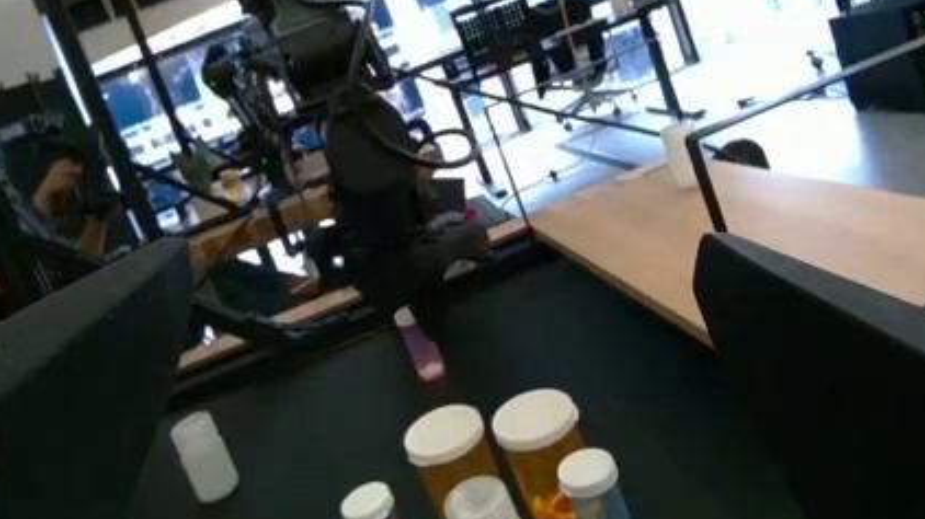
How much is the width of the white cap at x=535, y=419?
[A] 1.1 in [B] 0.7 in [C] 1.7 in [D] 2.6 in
C
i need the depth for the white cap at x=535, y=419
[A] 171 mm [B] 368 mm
B
